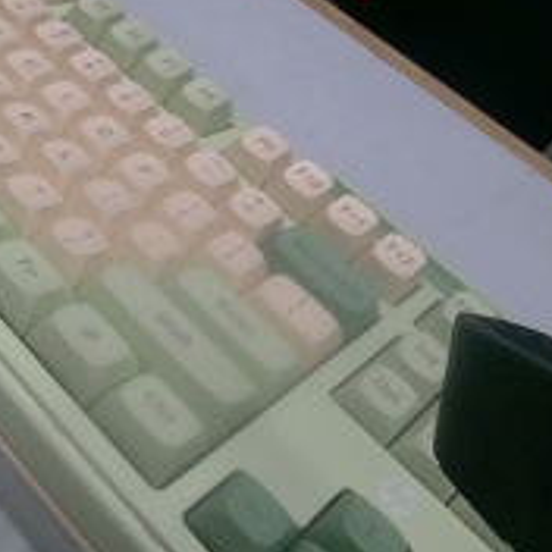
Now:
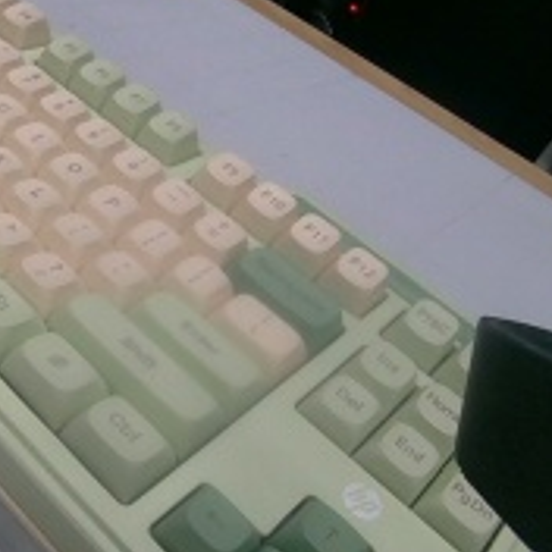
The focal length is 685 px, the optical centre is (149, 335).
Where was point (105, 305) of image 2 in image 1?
[138, 278]
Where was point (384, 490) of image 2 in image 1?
[420, 486]
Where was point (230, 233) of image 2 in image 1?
[265, 210]
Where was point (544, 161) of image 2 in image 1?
[550, 160]
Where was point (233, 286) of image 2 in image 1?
[268, 266]
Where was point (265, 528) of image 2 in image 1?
[301, 521]
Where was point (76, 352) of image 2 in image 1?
[109, 326]
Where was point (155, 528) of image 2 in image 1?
[188, 516]
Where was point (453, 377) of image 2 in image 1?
hidden
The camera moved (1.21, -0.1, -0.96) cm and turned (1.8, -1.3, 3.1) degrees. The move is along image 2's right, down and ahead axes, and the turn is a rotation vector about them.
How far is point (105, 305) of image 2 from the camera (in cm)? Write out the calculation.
Same point in image 1: (138, 278)
Lens distortion: small
Corrected for the turn = (138, 278) rotated by (-1.8, 1.3, -3.1) degrees = (151, 300)
Disparity in x = 151 - 105 = 46 px
Pixels from centre = 151 - 149 = 2 px
Depth = (focal length · move right - pixels from centre · move ahead) / disparity = (685 · 1.21 - 2 · (-0.96)) / 46 = (828.85 - (-1.92)) / 46 = 830.77 / 46 = 18.1 cm
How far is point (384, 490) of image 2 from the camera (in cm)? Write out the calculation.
Same point in image 1: (420, 486)
Lens distortion: small
Corrected for the turn = (420, 486) rotated by (-1.8, 1.3, -3.1) degrees = (449, 495)
Disparity in x = 449 - 384 = 65 px
Pixels from centre = 449 - 149 = 300 px
Depth = (focal length · move right - pixels from centre · move ahead) / disparity = (685 · 1.21 - 300 · (-0.96)) / 65 = (828.85 - (-288)) / 65 = 1116.85 / 65 = 17.2 cm
